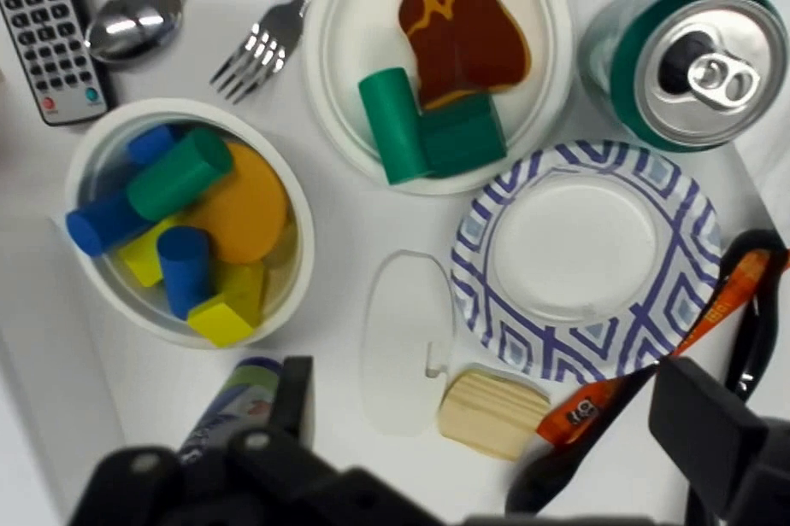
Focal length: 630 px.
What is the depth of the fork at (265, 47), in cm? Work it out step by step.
True size ~ 2.5 cm
Edge pixels: (249, 35), (285, 62)
Apparent size = sqrt((285 - 249)**2 + (62 - 35)**2) = 45 px
Depth = focal length * true size / apparent size = 630 * 2.5 / 45 = 35.0 cm
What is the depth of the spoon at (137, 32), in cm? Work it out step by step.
True size ~ 5.3 cm
Edge pixels: (85, 32), (175, 32)
Apparent size = 175 - 85 = 90 px
Depth = focal length * true size / apparent size = 630 * 5.3 / 90 = 37.1 cm
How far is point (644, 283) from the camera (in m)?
0.39
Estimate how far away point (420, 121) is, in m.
0.34
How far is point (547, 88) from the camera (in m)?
0.33
